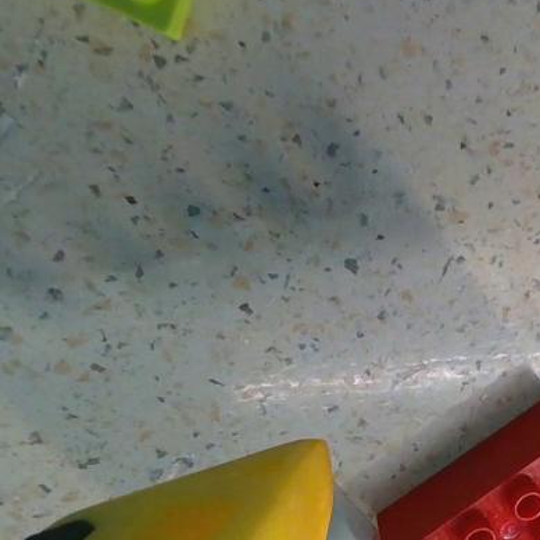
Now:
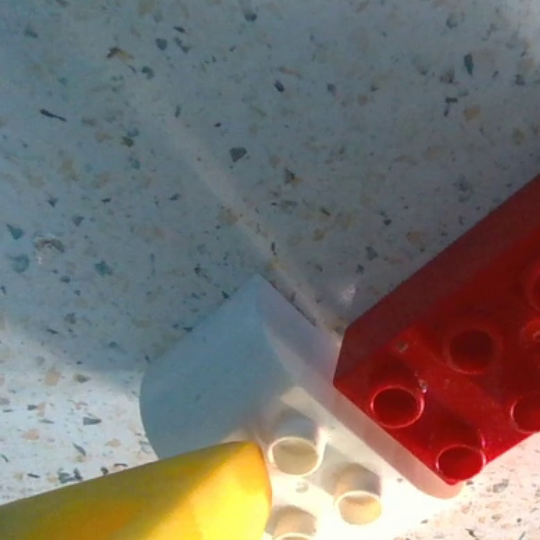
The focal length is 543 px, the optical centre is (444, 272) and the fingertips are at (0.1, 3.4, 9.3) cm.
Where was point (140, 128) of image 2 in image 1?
[273, 392]
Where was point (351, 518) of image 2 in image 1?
out of view
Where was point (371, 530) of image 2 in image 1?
out of view
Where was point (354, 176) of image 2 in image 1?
[402, 423]
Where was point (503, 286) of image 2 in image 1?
[501, 505]
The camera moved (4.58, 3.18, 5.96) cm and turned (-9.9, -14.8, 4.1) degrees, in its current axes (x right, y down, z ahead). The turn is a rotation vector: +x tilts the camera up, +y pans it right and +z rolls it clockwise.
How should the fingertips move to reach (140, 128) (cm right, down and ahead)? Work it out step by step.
Same point in image 1: (273, 392)
Lens distortion: small
Corrected for the turn = (273, 392) rotated by (9.9, 14.8, -4.1) degrees = (426, 299)
Disparity in x = 426 - 140 = 286 px
Pixels from centre = 426 - 444 = -18 px
Depth = (focal length * move right - pixels from centre * move ahead) / disparity = (543 * 4.58 - (-18) * 5.96) / 286 = (2486.94 - (-107.28)) / 286 = 2594.22 / 286 = 9.1 cm
Right of the camera = (x - centre x) * depth / focal length = (140 - 444) * 9.1 / 543 = -5.1 cm
Down from the camera = (y - centre y) * depth / focal length = (128 - 272) * 9.1 / 543 = -2.4 cm
Offset = (right, down, depth) - fingertips = (-5.1, -2.4, 9.1) - (0.1, 3.4, 9.3) = (-5.2, -5.8, -0.2) cm
Would the fingertips close on that exact spot? no
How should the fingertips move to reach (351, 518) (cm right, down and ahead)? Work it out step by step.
Same point in image 1: out of view, so can't triangulate
Depth by eye ≈ 9.8 cm
Right of the camera = (x - centre x) * depth / focal length = (351 - 444) * 9.8 / 543 = -1.7 cm
Down from the camera = (y - centre y) * depth / focal length = (518 - 272) * 9.8 / 543 = 4.4 cm
Offset = (right, down, depth) - fingertips = (-1.7, 4.4, 9.8) - (0.1, 3.4, 9.3) = (-1.8, 1.0, 0.5) cm
Would the fingertips close on that exact spot? maybe
